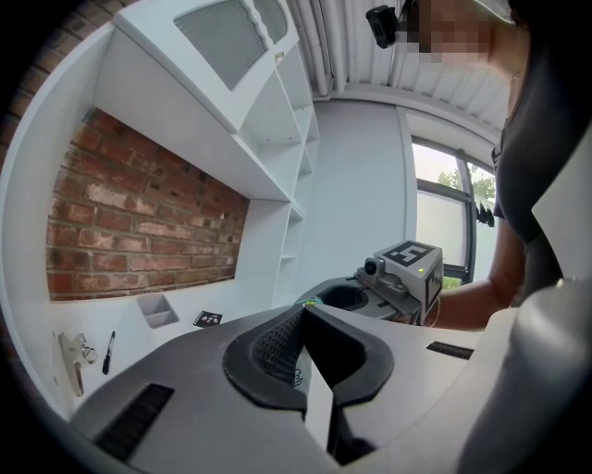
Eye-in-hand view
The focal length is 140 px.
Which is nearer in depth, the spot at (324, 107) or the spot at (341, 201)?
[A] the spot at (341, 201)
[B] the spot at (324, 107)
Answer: A
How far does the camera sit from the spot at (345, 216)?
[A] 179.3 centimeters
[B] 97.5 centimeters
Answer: B
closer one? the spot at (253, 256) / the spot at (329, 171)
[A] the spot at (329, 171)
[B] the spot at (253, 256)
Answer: B
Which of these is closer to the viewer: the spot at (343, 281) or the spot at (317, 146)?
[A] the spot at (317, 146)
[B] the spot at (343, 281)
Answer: B
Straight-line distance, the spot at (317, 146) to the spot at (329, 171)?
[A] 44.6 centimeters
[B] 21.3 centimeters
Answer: B
